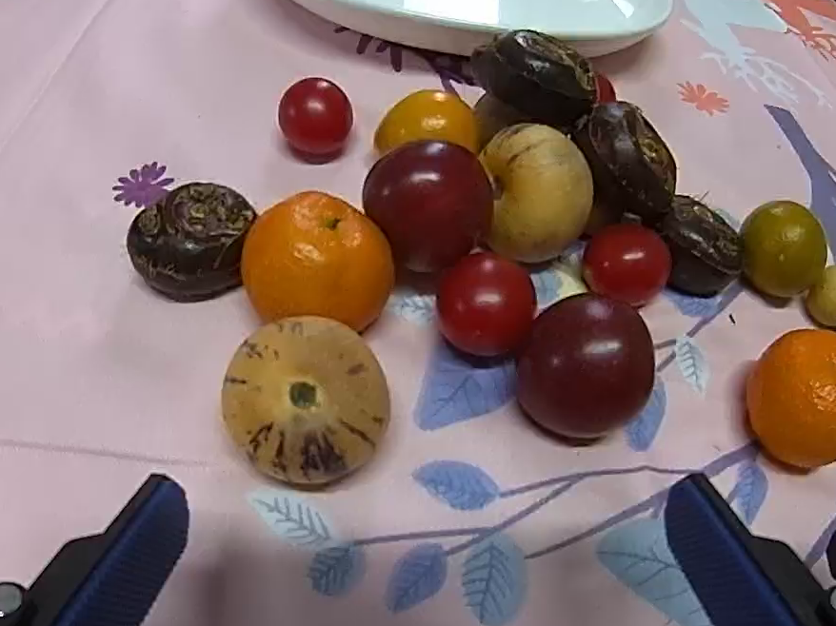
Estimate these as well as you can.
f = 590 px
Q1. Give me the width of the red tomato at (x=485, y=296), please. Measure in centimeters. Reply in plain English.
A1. The red tomato at (x=485, y=296) measures 2.8 cm across.

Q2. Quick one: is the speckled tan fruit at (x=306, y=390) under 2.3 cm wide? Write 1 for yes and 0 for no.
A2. 0

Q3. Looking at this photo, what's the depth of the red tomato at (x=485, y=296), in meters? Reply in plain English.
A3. In this image, the depth of the red tomato at (x=485, y=296) is roughly 0.164 m.

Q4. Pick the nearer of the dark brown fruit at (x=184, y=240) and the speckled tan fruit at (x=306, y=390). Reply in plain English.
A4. From the camera's viewpoint, the closer of the dark brown fruit at (x=184, y=240) and the speckled tan fruit at (x=306, y=390) is the speckled tan fruit.

